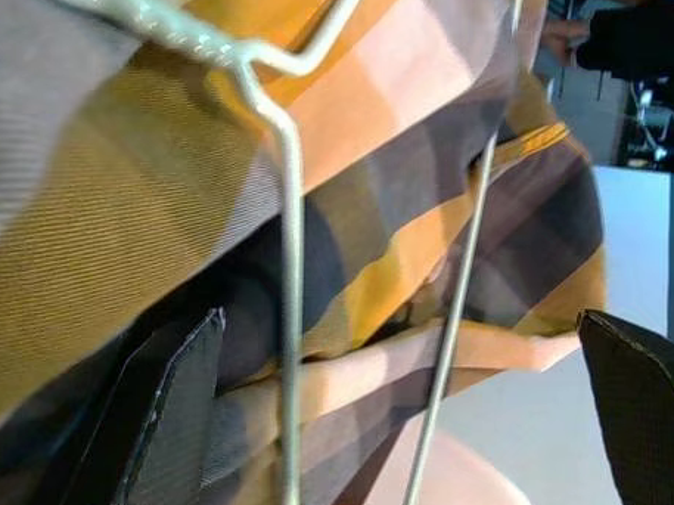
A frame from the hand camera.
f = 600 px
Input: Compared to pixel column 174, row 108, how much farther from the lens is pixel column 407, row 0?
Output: 33mm.
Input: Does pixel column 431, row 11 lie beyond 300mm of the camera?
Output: No.
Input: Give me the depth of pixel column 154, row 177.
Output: 87mm.
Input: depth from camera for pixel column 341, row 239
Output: 131mm.
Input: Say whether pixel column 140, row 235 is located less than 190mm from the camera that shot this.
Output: Yes.
